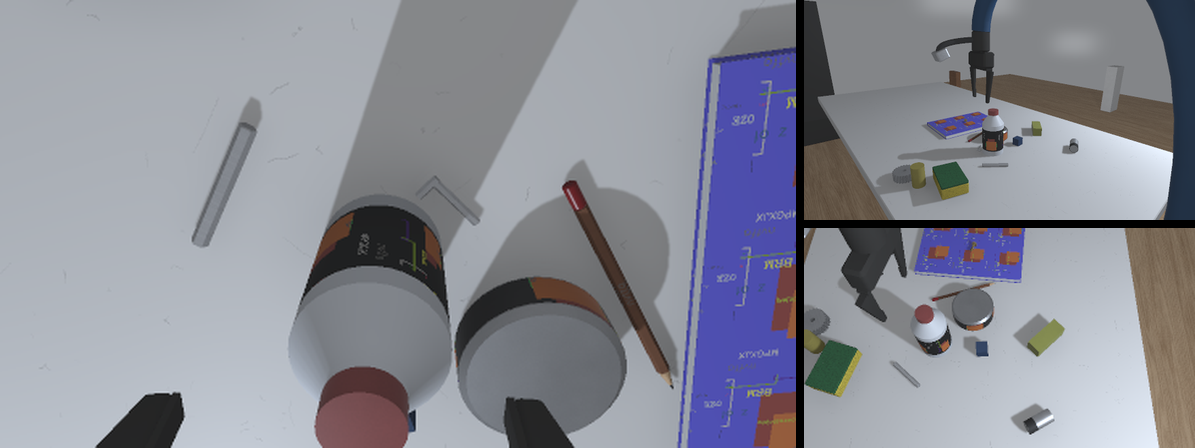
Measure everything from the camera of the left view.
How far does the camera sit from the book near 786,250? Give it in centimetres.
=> about 28.5 centimetres
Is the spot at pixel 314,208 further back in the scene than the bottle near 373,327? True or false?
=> true
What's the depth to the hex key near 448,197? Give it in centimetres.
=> about 28.7 centimetres
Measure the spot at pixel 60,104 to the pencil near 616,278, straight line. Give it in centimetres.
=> about 28.6 centimetres
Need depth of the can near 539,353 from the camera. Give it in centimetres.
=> about 28.5 centimetres
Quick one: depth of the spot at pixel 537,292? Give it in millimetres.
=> about 288 millimetres
